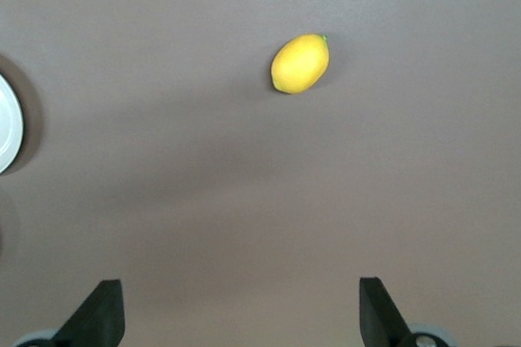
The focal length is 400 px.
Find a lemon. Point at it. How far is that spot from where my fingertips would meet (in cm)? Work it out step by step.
Where the fingertips would meet: pixel (242, 284), depth ≈ 16.4 cm
Lemon: pixel (300, 65), depth ≈ 50.8 cm
Forward = object depth − fingertip depth = 50.8 − 16.4 = 34.4 cm
Right of the fingertips ≈ 5.0 cm
Down from the fingertips ≈ -15.0 cm
Total distance = √(forward² + right² + down²) = √(34.4² + 5.0² + (-15.0)²) = 37.9 cm
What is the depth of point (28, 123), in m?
0.587
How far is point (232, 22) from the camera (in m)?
0.550
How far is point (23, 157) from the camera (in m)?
0.600
